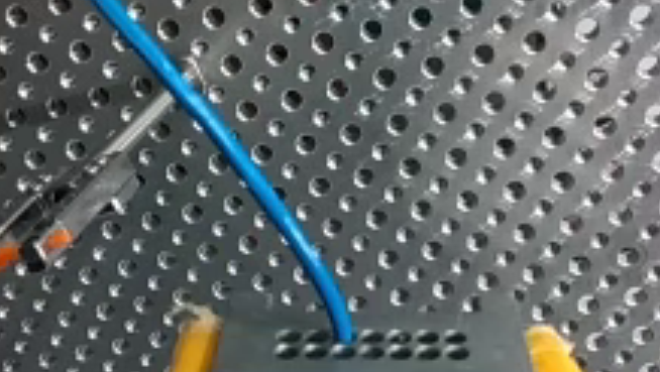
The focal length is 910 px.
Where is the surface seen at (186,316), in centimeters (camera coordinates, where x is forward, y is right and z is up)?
(43.0, -6.8, -6.1)

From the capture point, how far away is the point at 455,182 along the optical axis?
1.249 ft

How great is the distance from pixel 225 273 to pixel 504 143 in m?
0.139

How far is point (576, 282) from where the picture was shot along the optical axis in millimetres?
391

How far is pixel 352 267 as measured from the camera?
408 millimetres

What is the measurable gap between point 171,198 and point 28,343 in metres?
0.115

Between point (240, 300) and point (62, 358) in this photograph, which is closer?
point (240, 300)

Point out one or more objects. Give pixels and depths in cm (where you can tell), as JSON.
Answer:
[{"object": "thin post", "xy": [146, 125], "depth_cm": 32.6}, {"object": "blue cable", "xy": [213, 134]}]

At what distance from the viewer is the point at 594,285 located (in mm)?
390

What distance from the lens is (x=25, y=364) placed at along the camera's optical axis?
45.6 cm

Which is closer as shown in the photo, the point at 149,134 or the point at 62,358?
the point at 149,134

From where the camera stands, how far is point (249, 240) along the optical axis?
41.2 cm

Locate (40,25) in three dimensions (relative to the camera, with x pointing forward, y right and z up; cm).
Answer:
(38.1, -11.8, 6.5)

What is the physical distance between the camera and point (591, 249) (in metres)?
0.383

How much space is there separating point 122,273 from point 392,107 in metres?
0.152

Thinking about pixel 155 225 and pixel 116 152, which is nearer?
pixel 116 152

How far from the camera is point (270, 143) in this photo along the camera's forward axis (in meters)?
0.387

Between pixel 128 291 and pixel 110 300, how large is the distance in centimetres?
1.1
